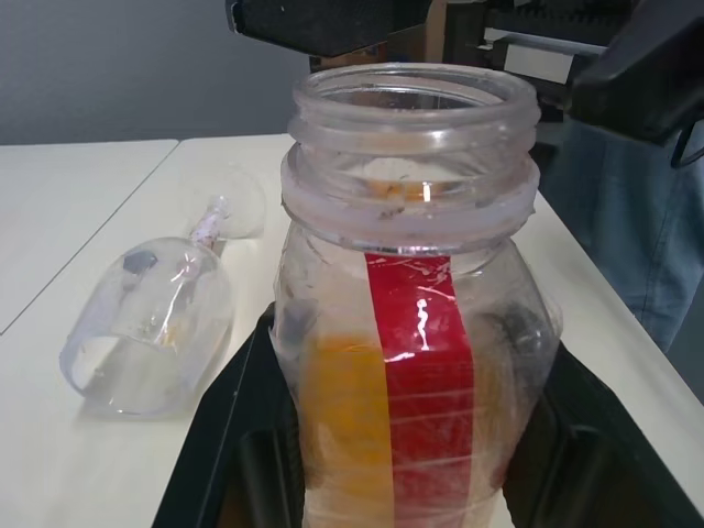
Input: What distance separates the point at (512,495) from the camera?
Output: 7cm
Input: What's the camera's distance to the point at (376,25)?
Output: 10cm
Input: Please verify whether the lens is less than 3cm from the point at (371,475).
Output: no
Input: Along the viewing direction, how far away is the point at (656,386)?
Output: 23cm
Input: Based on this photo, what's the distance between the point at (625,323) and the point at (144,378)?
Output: 29cm
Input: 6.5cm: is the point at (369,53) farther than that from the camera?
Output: yes
